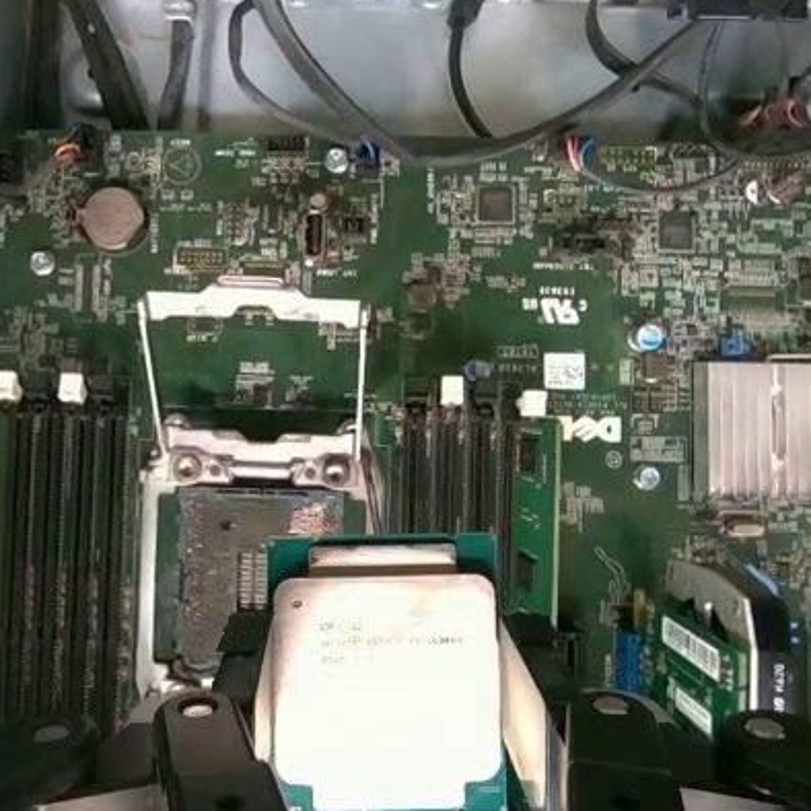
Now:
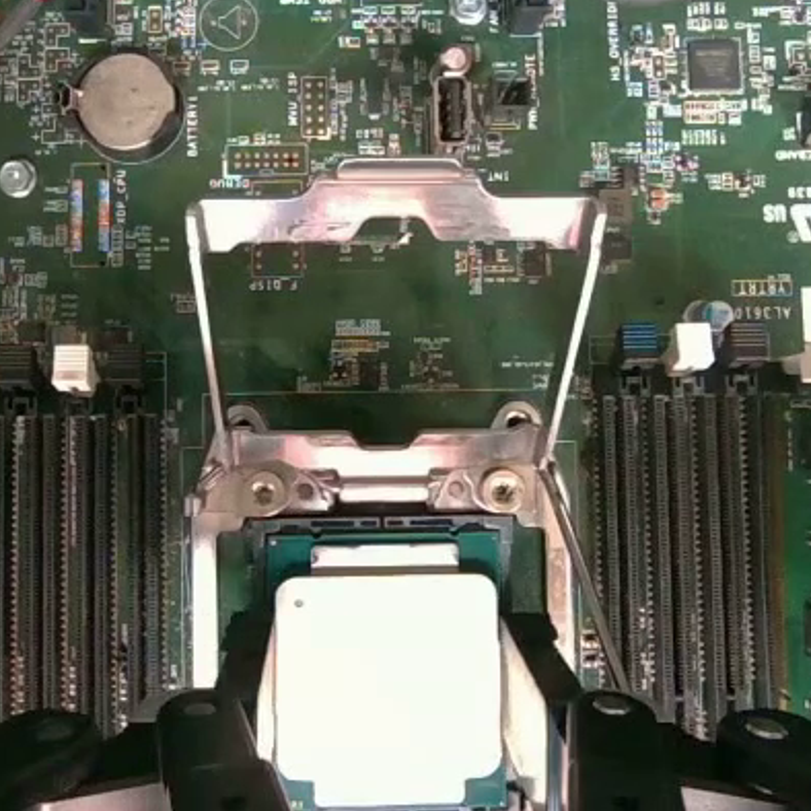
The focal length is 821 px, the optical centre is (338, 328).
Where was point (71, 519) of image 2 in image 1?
[67, 481]
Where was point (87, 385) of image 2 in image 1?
[79, 398]
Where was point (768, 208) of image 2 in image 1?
[526, 300]
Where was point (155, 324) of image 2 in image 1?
[126, 359]
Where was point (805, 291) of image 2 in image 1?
[547, 355]
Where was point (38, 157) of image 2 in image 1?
[56, 249]
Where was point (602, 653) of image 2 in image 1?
hidden
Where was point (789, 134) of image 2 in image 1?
[543, 252]
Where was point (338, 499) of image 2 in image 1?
[234, 475]
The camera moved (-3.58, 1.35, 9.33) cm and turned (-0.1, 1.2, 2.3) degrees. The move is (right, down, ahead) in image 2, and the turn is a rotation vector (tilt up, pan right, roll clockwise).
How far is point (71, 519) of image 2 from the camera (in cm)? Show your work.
In image 1: (67, 481)
Lens distortion: small
With the camera's turn undone = (67, 481) rotated by (0.1, -1.2, -2.3) degrees = (54, 492)
Shift in y = 492 − 519 = -27 px
Pixels from centre = 492 − 328 = 164 px
Depth = (focal length × move down − pixels from centre × move ahead) / shift = (821 × 1.35 − 164 × 9.33) / (-27) = (1108.35 − 1530.12) / (-27) = -421.77 / (-27) = 15.6 cm
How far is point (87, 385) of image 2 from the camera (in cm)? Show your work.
In image 1: (79, 398)
Lens distortion: small
With the camera's turn undone = (79, 398) rotated by (0.1, -1.2, -2.3) degrees = (63, 408)
Shift in x = 63 − 87 = -24 px
Pixels from centre = 63 − 338 = -275 px
Depth = (focal length × move right − pixels from centre × move ahead) / shift = (821 × (-3.58) − (-275) × 9.33) / (-24) = (-2939.18 − (-2565.75)) / (-24) = -373.43 / (-24) = 15.6 cm
